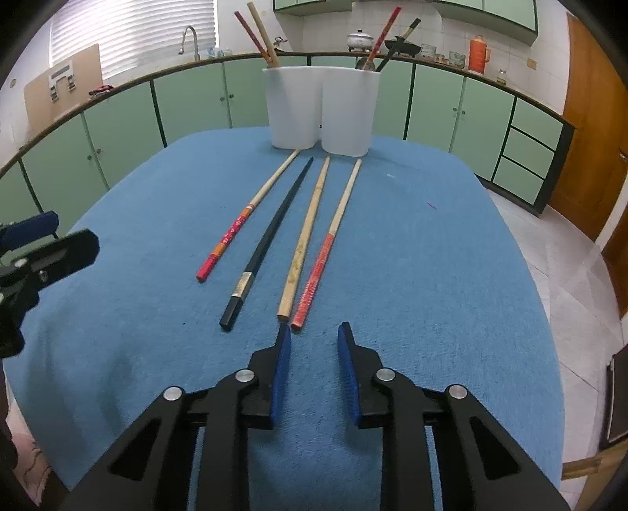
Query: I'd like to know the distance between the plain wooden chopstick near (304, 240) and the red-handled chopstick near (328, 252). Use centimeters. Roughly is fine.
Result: around 2 cm
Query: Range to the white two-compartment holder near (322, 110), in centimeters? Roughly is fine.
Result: around 26 cm
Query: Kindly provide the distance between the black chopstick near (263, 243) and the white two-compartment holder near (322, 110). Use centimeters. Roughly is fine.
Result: around 21 cm
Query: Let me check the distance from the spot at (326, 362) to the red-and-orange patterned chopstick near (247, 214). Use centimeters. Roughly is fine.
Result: around 14 cm
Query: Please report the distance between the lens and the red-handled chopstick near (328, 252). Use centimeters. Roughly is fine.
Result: around 17 cm
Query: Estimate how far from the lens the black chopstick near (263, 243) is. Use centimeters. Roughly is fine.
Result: around 17 cm
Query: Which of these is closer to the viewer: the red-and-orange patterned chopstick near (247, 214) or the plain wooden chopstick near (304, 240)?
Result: the plain wooden chopstick
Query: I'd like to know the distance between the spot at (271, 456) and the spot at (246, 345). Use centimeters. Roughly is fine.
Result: around 6 cm
